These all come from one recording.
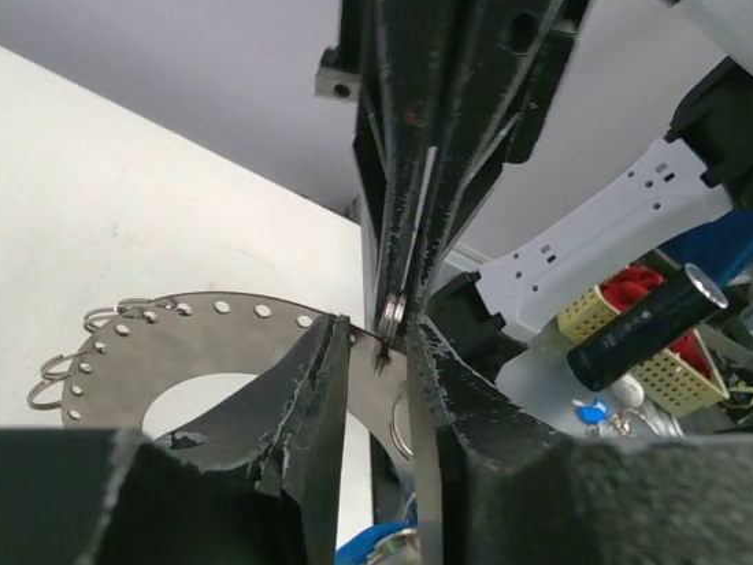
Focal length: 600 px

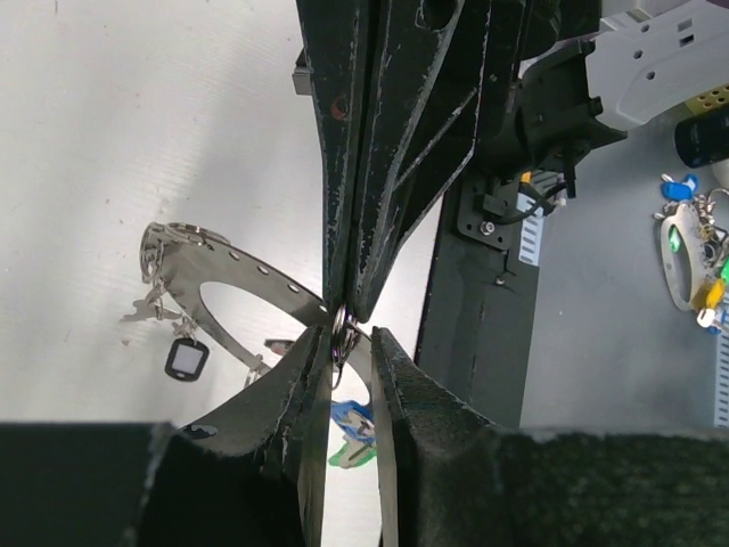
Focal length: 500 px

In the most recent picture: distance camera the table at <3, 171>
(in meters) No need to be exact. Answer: That's 0.32 m.
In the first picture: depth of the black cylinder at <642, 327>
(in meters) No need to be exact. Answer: Roughly 0.76 m from the viewpoint.
